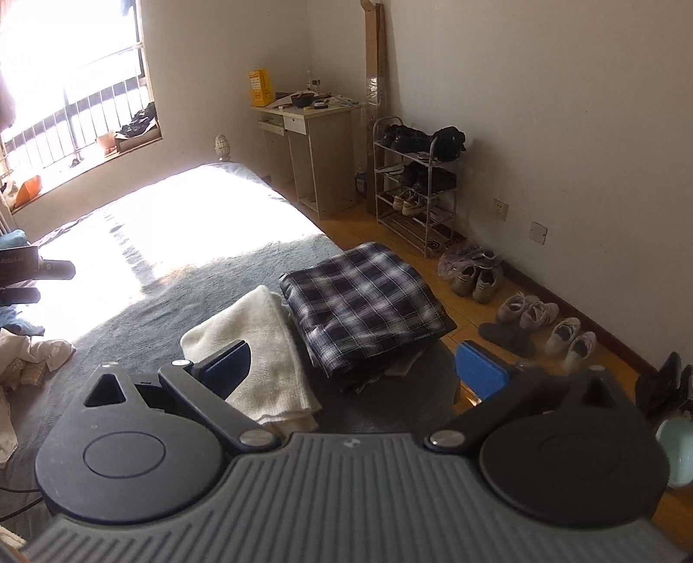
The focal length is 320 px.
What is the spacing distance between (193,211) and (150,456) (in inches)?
49.40

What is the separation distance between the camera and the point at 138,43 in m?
1.88

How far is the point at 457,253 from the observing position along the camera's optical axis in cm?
150.9

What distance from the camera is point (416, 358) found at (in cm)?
59.0

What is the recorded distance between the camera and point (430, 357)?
60.2cm

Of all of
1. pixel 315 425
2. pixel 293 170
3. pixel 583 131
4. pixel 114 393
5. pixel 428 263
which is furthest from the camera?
pixel 293 170

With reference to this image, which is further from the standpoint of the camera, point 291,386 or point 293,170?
point 293,170

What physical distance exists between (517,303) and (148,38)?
8.930ft

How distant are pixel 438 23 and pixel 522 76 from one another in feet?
1.62

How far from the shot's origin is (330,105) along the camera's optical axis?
1.72m

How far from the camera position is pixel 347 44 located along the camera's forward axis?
5.642 feet

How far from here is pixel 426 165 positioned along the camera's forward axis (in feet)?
4.47

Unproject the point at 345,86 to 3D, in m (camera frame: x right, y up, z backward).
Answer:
(-0.039, 1.208, -1.928)

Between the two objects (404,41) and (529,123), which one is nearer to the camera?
(529,123)

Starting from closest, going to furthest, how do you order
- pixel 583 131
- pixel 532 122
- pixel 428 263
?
pixel 583 131, pixel 532 122, pixel 428 263

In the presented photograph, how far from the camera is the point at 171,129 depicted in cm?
190.4

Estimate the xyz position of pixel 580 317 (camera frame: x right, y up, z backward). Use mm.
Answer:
(1024, -225, -1172)

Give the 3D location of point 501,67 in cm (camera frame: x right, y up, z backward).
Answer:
(61.6, 82.2, -104.1)

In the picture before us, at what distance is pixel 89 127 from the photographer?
2.00m

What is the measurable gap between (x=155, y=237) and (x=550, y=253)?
1595mm

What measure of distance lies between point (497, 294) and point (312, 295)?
3.610ft

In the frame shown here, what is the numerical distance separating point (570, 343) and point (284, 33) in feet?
8.57
